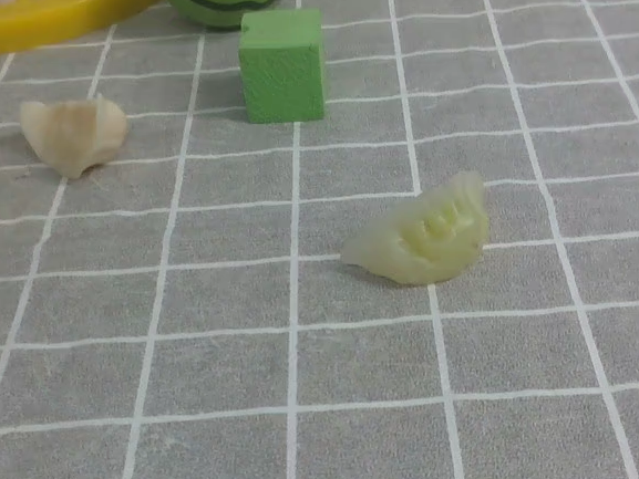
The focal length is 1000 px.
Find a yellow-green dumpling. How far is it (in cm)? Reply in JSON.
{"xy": [423, 233], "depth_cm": 35.2}
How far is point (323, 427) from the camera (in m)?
0.31
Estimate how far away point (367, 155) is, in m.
0.43
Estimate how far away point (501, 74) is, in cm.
47.1
